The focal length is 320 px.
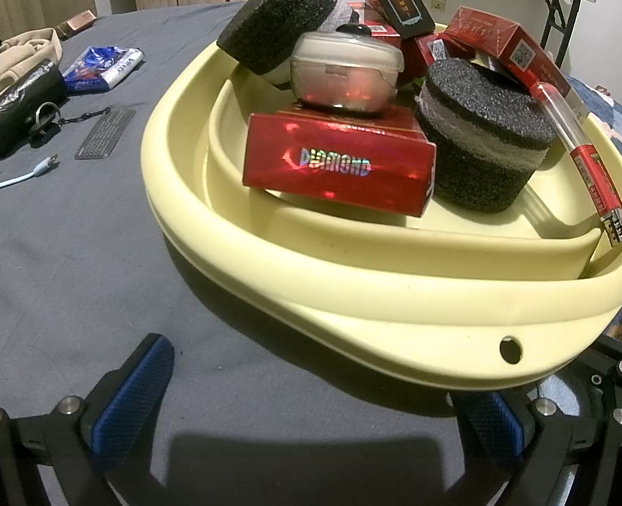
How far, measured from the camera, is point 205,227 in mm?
81

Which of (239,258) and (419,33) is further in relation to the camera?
(419,33)

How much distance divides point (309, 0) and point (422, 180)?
0.327ft

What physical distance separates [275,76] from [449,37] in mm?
96

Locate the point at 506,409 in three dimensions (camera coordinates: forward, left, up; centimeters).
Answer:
(6.7, -5.3, -4.2)

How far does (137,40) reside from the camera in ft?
0.795

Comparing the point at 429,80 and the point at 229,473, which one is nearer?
the point at 229,473

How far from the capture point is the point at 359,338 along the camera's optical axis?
0.217 ft

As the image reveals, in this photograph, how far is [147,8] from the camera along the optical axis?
131.5 cm

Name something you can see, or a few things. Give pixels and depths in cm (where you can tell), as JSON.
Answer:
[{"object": "bedsheet", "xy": [23, 268]}, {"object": "DIAMOND box", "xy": [337, 163], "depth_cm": 8.0}, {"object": "foam pucks", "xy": [482, 137], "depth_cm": 9.6}, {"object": "basin", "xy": [415, 298], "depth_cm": 6.7}]

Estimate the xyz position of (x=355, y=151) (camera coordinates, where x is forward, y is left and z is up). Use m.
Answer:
(0.078, -0.011, 0.026)

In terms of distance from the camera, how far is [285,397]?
3.56 inches

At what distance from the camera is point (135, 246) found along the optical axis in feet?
0.386

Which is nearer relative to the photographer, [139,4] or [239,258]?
[239,258]

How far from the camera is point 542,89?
0.309 feet

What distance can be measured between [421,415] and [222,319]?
73mm

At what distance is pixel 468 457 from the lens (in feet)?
0.263

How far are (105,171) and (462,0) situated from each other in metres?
2.027
